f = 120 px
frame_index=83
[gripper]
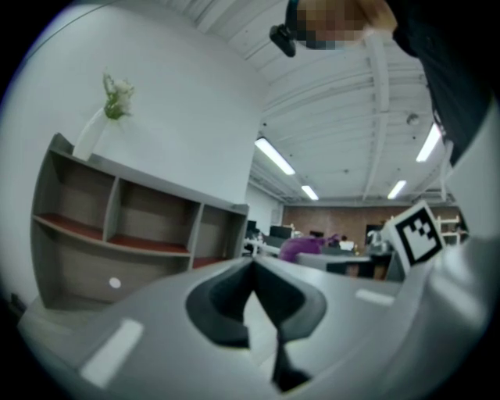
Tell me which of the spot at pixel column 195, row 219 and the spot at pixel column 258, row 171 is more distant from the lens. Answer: The spot at pixel column 258, row 171.
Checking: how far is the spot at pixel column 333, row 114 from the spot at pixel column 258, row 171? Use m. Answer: 2.2 m.
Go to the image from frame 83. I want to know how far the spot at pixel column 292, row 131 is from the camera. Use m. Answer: 1.8 m.
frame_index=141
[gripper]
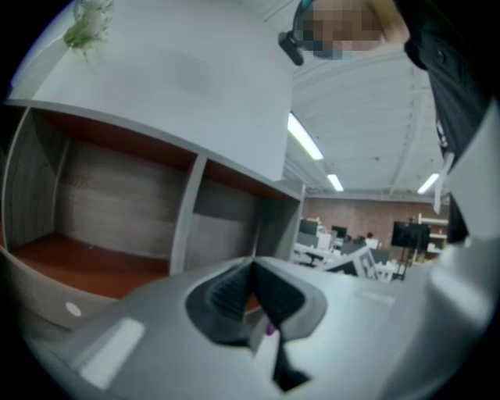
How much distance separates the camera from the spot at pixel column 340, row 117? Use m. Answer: 1.3 m.
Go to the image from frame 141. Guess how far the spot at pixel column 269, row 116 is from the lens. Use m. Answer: 0.4 m.
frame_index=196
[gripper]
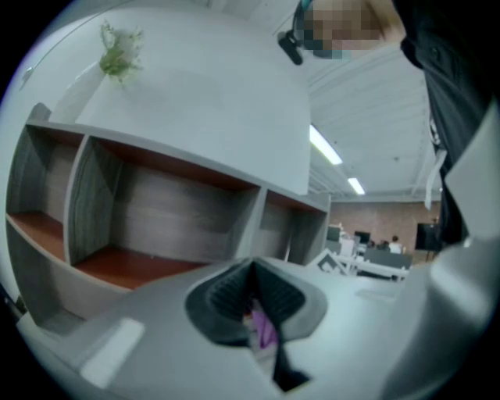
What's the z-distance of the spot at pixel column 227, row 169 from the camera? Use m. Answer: 0.2 m.
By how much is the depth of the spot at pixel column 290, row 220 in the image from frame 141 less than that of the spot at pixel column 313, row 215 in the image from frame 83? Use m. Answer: 4.4 m.
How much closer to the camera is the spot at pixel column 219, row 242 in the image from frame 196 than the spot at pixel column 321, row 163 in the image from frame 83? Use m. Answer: 2.1 m.
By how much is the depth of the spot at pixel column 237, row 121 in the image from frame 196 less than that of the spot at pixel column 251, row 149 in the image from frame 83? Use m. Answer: 0.5 m.
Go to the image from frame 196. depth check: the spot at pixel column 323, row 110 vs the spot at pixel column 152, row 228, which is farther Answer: The spot at pixel column 323, row 110.
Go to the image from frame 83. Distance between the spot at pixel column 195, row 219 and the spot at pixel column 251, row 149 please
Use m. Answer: 0.6 m.
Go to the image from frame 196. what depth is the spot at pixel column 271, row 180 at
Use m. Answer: 0.4 m.
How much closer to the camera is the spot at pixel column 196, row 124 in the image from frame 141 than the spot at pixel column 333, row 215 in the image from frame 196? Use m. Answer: 4.0 m.
